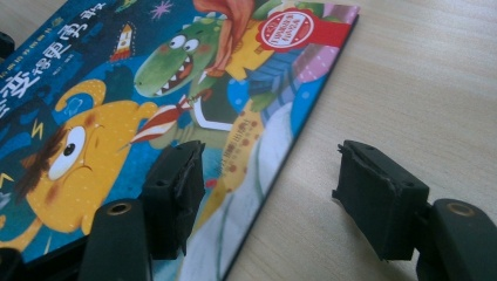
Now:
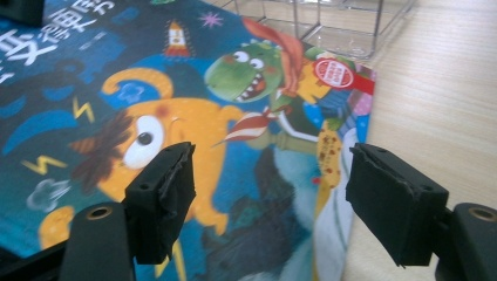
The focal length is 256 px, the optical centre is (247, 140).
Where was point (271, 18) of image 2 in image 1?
out of view
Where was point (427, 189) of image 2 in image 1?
on the gripper
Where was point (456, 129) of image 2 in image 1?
out of view
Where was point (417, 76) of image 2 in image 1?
out of view
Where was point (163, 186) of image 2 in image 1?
on the gripper
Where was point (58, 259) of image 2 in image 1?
on the gripper
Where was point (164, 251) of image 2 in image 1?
on the gripper
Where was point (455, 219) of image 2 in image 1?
on the gripper
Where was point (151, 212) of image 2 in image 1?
on the gripper
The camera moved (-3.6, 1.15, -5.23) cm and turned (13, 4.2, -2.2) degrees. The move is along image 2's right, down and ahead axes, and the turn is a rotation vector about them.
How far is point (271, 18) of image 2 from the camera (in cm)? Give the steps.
Match in image 1: out of view, so can't triangulate
Depth ≈ 33.0 cm
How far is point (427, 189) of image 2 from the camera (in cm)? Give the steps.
Match in image 1: it moves with the camera, so can't triangulate
Depth ≈ 6.5 cm
